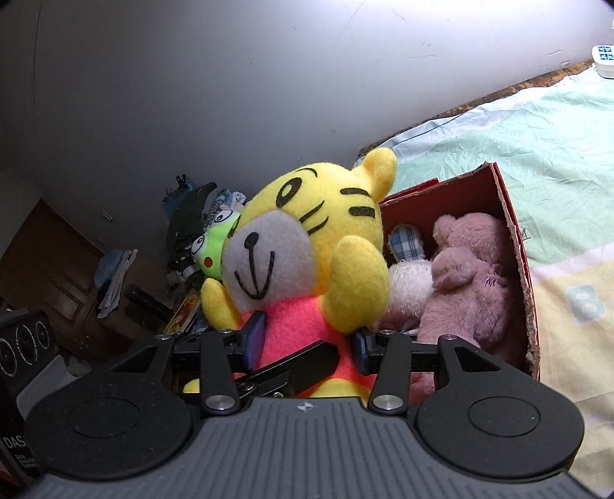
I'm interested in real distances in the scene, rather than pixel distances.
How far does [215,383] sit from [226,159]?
0.871 metres

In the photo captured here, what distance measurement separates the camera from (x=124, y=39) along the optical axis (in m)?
0.532

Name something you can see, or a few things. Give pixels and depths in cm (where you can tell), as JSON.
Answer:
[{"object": "red cardboard box", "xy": [514, 238], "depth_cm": 13.5}, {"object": "green baby-print sheet", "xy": [557, 154]}, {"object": "white plush", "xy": [411, 284], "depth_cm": 19.6}, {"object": "pink plush", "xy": [472, 276], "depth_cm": 15.4}]

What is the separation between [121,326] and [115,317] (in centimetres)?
4.4

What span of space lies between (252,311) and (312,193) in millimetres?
75

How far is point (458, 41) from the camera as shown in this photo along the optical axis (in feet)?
1.271

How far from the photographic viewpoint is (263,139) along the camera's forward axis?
2.447ft

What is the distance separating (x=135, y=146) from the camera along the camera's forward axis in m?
0.900

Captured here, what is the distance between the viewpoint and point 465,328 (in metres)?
0.138

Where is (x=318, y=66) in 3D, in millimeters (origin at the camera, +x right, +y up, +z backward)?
(26, 399, -537)

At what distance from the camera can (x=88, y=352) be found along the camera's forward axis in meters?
1.725

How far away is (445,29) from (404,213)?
1.469 feet

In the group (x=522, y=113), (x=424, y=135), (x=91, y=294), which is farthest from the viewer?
(x=91, y=294)

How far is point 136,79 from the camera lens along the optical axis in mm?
651

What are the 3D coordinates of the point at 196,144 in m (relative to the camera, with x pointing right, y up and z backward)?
(-0.353, 0.335, -0.828)

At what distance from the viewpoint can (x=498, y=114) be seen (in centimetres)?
37.3

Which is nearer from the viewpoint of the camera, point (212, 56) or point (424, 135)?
point (424, 135)

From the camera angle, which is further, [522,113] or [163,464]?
[522,113]
